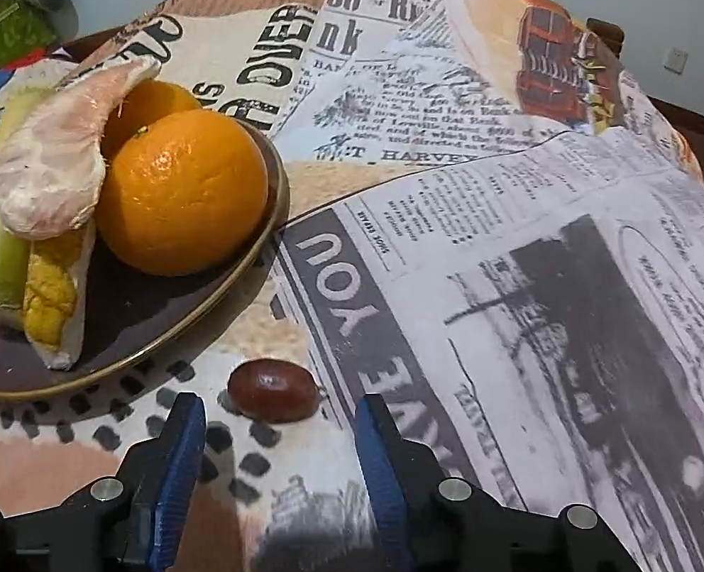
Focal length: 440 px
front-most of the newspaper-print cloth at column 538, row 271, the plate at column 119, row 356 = plate
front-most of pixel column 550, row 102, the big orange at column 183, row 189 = big orange at column 183, row 189
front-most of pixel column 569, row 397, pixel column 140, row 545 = pixel column 140, row 545
